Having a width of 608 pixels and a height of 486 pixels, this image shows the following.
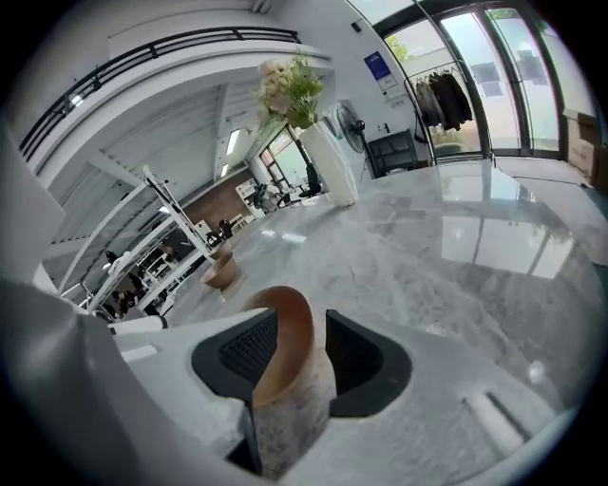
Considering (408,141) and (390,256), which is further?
(408,141)

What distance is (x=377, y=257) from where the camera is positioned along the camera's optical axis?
0.18m

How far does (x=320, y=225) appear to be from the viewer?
0.35 m

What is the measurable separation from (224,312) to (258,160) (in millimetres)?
6663

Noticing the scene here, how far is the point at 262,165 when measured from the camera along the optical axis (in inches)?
226.58

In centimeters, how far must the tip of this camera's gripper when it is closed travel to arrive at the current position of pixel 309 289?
9.9

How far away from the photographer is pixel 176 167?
2.76 meters

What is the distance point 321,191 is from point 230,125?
113.80 inches

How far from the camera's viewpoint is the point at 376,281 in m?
0.15

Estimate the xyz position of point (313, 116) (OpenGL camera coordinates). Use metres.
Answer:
(0.028, 0.267, -0.254)

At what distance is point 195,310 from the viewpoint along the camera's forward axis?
0.33m

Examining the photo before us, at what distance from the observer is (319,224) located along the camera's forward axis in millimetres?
358

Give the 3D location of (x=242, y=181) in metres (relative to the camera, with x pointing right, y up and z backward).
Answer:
(-2.373, 2.398, -5.491)

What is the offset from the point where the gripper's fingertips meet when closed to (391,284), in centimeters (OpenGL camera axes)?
(10.8, 0.3, -3.3)

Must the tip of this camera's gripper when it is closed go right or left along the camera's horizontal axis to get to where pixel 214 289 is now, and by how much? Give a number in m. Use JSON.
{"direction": "left", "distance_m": 0.242}

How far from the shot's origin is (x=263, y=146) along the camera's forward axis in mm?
5010

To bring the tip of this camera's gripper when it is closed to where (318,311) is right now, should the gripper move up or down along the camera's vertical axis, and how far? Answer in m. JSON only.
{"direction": "down", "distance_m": 0.035}

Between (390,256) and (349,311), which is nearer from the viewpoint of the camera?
(349,311)

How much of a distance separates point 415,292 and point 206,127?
3.75 m

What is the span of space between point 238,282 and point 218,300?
7.1 centimetres

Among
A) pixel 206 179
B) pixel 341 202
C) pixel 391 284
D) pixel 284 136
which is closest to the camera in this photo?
pixel 391 284

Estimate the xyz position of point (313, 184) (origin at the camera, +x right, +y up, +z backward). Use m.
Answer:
(0.366, 1.559, -3.909)

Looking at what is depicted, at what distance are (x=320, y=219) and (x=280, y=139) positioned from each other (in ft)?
17.60

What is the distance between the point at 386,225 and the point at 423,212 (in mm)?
68

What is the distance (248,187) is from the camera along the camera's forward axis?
5538 mm

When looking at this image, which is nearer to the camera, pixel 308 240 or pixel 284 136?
pixel 308 240

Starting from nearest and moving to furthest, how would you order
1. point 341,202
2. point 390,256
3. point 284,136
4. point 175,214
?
point 390,256
point 341,202
point 175,214
point 284,136
